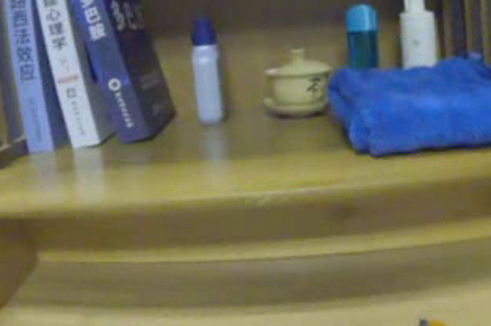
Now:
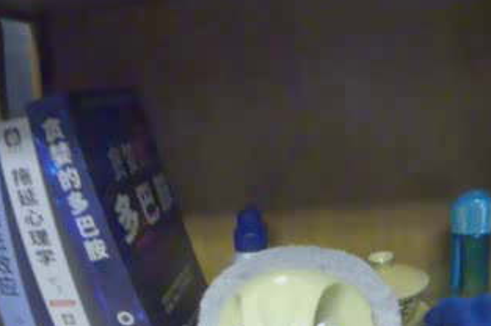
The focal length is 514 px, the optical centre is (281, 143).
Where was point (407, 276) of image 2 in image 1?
[318, 65]
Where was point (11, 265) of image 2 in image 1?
[32, 54]
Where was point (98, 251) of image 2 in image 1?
[98, 32]
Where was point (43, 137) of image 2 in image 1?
out of view
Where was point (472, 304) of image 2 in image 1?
[360, 72]
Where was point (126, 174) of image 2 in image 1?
out of view
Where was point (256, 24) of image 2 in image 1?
out of view
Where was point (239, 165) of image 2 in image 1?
[193, 1]
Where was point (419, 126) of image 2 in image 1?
out of view
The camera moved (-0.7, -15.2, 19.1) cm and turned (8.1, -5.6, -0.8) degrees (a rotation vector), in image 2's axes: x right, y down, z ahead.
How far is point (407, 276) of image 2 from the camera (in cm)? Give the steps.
Match in image 1: (318, 65)
Lens distortion: too large to triangulate
Estimated depth ≈ 41.8 cm
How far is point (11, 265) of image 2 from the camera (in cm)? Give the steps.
Match in image 1: (32, 54)
Lens distortion: too large to triangulate
Estimated depth ≈ 35.8 cm
